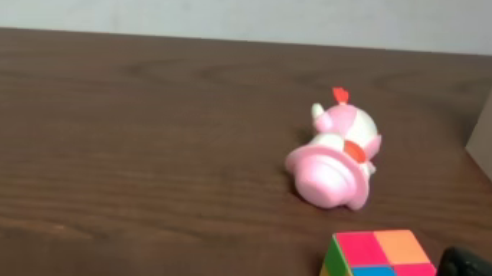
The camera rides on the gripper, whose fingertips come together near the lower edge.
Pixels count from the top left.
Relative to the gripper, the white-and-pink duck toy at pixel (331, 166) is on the right.
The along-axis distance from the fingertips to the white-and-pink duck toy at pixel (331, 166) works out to 22 centimetres.
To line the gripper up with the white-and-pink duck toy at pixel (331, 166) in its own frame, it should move 9 centimetres right and 12 centimetres down.
